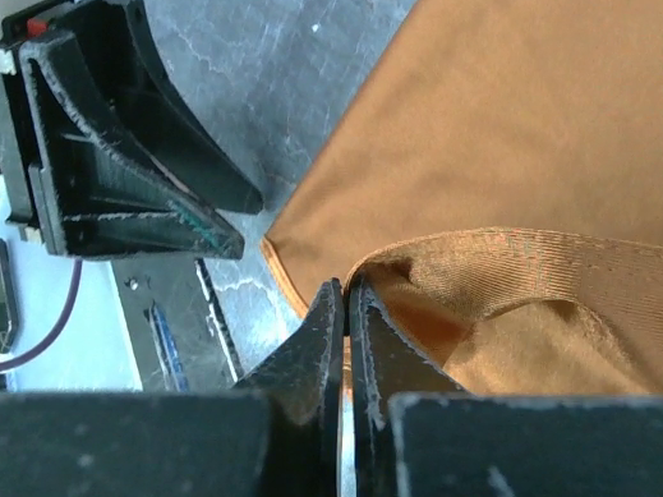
**Question:** Find the real distance, not the image one, between the spot at (192, 178) and the spot at (93, 8).
A: 6.8 inches
B: 1.9 inches
C: 1.0 inches
D: 3.5 inches
**Answer:** D

**Question:** What's the depth of the spot at (314, 134) in this frame?
A: 10.8 inches
B: 6.2 inches
**Answer:** A

**Question:** Is it the case that the spot at (192, 178) lies farther from the camera than the spot at (452, 451)?
A: No
B: Yes
**Answer:** B

**Question:** Compute the norm of the vector from the spot at (217, 10) to the spot at (247, 326).
A: 1.1 inches
B: 8.0 inches
C: 2.2 inches
D: 4.1 inches
**Answer:** B

**Question:** is the spot at (247, 326) closer than 7 inches to the camera
A: Yes
B: No
**Answer:** B

